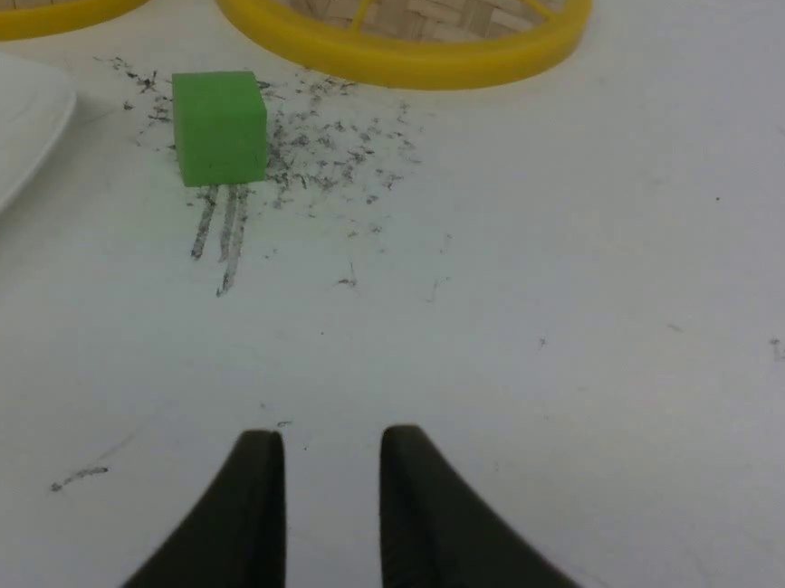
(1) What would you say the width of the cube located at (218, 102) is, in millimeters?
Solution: 36 millimeters
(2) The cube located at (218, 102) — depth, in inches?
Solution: 13 inches
